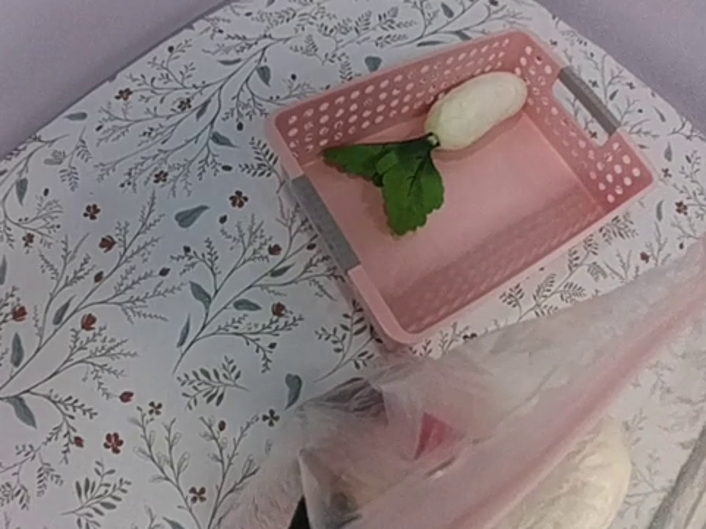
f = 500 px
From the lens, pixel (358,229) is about 43 centimetres away.
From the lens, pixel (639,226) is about 47 centimetres away.
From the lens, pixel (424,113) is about 49 centimetres away.
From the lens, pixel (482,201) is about 45 centimetres away.
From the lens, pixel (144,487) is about 34 centimetres away.
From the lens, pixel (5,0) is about 33 centimetres away.
